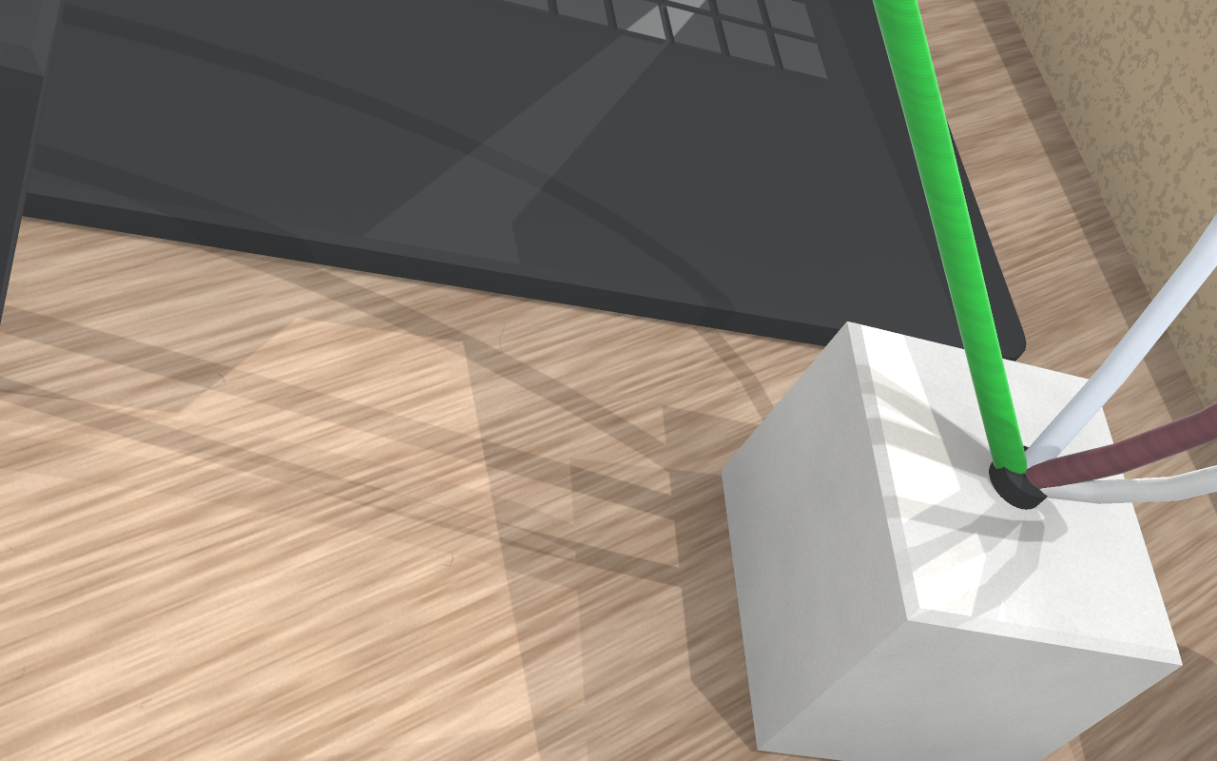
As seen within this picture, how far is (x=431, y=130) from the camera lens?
1.332ft

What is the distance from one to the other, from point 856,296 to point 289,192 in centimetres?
16.0

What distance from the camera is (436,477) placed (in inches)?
14.07

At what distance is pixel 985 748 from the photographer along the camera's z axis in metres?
0.354

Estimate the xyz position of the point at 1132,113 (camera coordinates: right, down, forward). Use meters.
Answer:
(0.178, -0.090, 0.532)

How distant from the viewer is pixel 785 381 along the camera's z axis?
42.3cm

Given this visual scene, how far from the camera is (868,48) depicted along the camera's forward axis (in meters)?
0.515

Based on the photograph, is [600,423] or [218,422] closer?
[218,422]

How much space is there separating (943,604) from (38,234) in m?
0.213

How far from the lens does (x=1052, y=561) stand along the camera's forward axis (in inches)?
12.82

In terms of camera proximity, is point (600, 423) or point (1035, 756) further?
point (600, 423)

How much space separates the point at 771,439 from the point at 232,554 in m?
0.127

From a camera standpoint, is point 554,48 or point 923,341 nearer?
point 923,341

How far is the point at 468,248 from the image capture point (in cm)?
38.7

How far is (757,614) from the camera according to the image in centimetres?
35.9

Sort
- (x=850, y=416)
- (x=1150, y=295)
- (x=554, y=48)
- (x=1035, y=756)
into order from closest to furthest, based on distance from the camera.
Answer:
(x=850, y=416) → (x=1035, y=756) → (x=554, y=48) → (x=1150, y=295)

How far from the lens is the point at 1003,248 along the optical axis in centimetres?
50.0

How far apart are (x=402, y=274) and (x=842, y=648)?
0.142m

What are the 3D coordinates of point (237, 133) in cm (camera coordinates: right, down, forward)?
(-9.0, -5.9, 37.8)

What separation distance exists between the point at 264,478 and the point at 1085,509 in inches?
7.00

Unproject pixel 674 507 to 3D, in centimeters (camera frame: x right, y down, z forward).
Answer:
(1.6, 3.1, 38.1)

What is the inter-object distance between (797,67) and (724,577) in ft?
0.616

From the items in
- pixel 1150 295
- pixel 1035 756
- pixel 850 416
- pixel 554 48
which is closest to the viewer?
pixel 850 416
